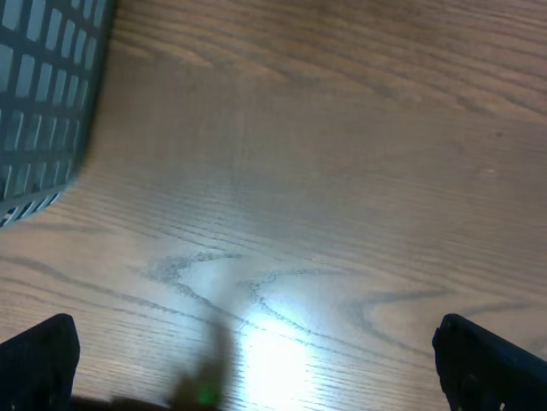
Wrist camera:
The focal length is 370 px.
[request] From the viewpoint of this shot, is pixel [219, 125] under 0.2 metres away?
A. No
B. Yes
[reply] A
[request] Less than 0.8 metres from the camera: is that where pixel [214, 378] is?
A. No
B. Yes
[reply] B
[request] For this image, is pixel [270, 242] less than 0.88 metres away from the camera?
A. Yes
B. No
[reply] A
[request] Please tell me the depth of pixel [303, 236] as seen from the camera.
A. 0.25 metres
B. 0.98 metres
C. 0.62 metres
D. 0.39 metres
[reply] D
